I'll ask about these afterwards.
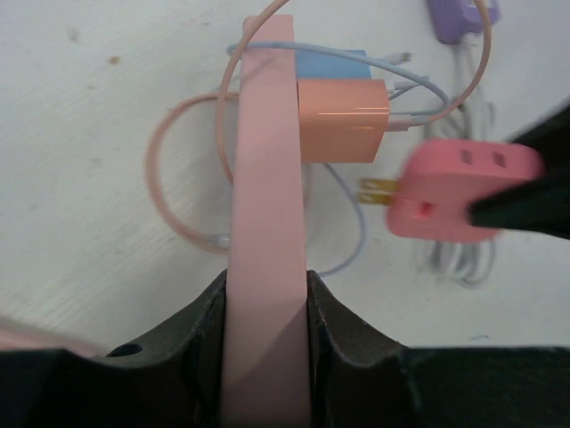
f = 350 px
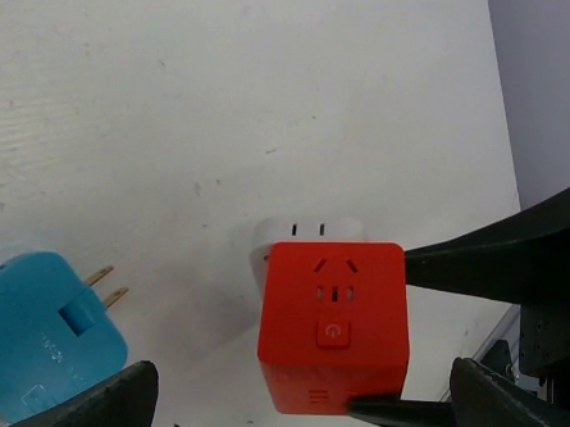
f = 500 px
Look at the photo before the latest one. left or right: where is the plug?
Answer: right
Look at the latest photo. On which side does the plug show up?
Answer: left
